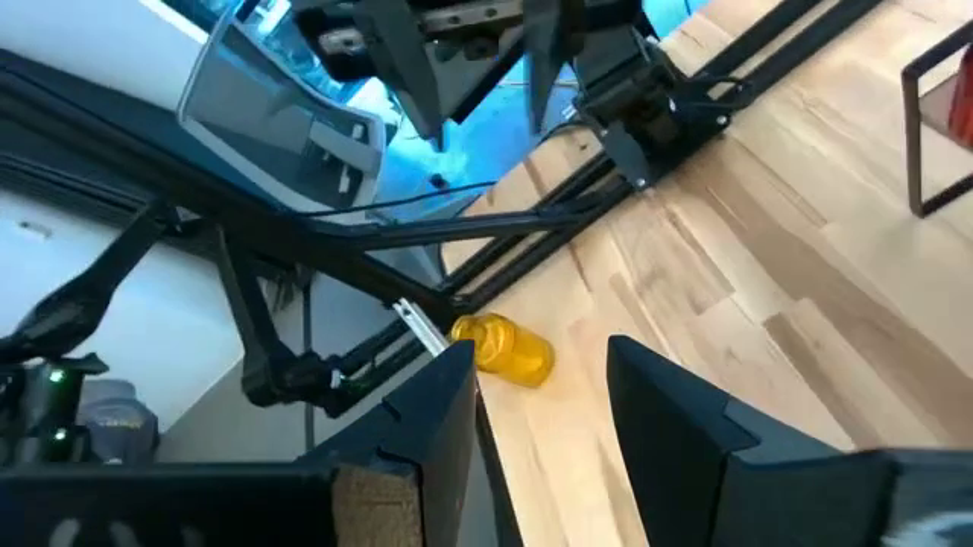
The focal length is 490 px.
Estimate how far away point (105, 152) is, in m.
0.40
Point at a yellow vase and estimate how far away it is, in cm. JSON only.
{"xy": [511, 354], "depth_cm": 52.7}
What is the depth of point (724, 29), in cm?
60.4
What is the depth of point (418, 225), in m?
0.57
